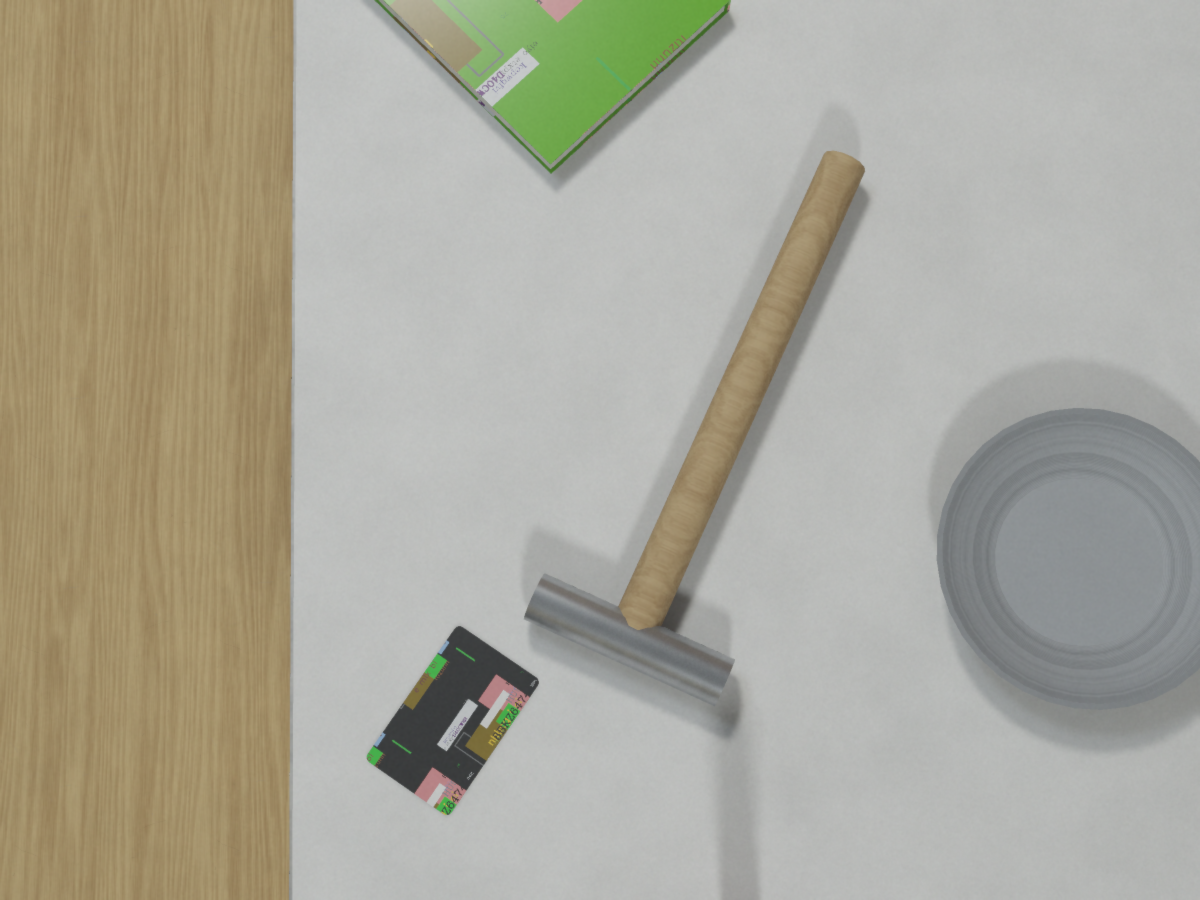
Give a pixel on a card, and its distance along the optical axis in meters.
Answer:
[452, 720], 0.968 meters

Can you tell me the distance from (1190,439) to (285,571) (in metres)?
0.954

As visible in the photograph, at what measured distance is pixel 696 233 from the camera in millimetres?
1025

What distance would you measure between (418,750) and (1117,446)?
40.7 centimetres

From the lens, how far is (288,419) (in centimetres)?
174.9

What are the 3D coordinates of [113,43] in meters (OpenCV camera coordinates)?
(-0.484, -0.405, 1.826)

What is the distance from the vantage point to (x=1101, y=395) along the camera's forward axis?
1007 mm

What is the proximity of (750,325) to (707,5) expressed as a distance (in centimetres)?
19.0

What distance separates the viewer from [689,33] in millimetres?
1032

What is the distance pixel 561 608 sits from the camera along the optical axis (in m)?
0.955

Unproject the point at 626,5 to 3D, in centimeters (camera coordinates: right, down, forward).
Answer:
(1.5, -25.1, 103.5)

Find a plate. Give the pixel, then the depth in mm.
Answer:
(1077,558), 984 mm

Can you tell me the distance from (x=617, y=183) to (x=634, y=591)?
235mm

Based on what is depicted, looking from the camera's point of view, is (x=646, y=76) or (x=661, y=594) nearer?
(x=661, y=594)

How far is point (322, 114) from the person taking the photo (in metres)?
1.038

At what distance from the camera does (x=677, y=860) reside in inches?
37.59

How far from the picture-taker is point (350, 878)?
0.952 metres

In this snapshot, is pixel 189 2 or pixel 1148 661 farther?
pixel 189 2

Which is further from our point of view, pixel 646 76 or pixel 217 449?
pixel 217 449
